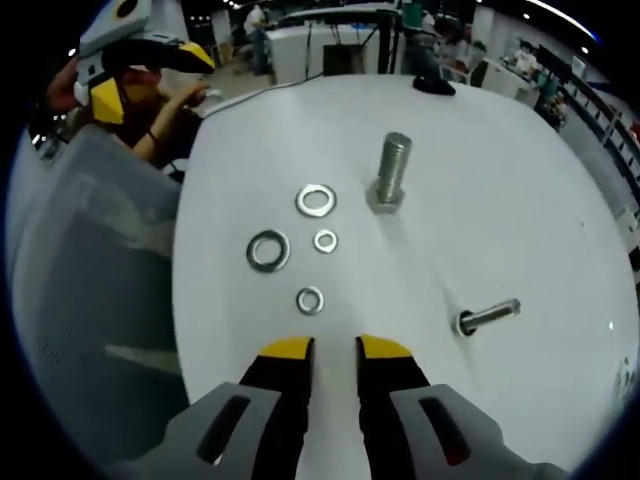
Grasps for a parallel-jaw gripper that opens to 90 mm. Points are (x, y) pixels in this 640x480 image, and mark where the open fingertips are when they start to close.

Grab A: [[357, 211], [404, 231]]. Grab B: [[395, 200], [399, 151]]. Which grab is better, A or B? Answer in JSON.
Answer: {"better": "B", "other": "misses"}

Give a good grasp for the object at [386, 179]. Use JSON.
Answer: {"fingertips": [[372, 164], [411, 179]]}

